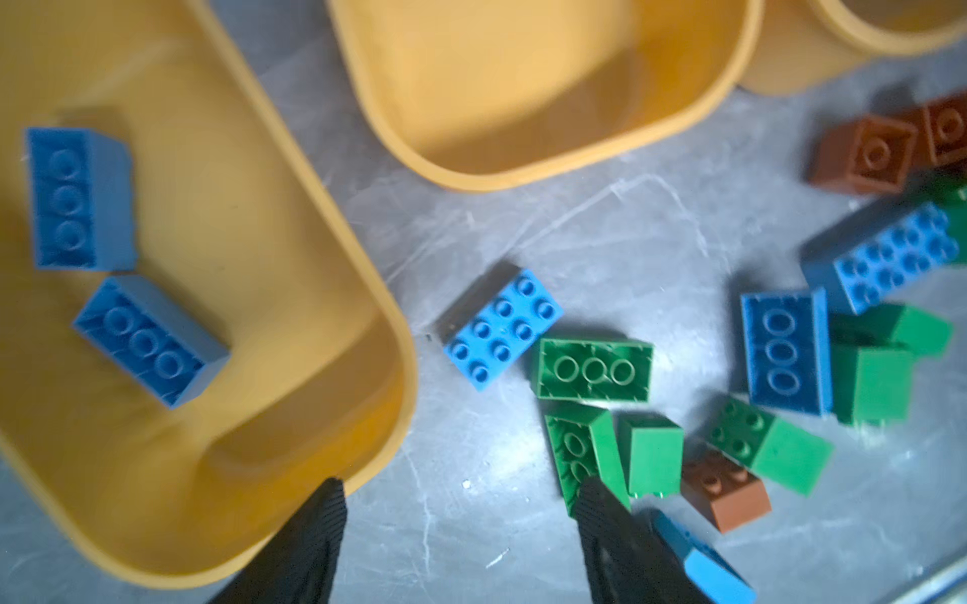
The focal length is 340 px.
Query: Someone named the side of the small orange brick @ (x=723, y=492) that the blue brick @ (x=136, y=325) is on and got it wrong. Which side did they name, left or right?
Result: right
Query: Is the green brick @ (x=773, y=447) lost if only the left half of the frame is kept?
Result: yes
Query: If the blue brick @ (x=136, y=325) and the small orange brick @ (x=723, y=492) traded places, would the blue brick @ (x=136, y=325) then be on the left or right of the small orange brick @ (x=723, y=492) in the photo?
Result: right
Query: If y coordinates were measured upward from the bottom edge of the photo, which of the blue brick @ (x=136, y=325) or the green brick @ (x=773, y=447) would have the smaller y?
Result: the green brick
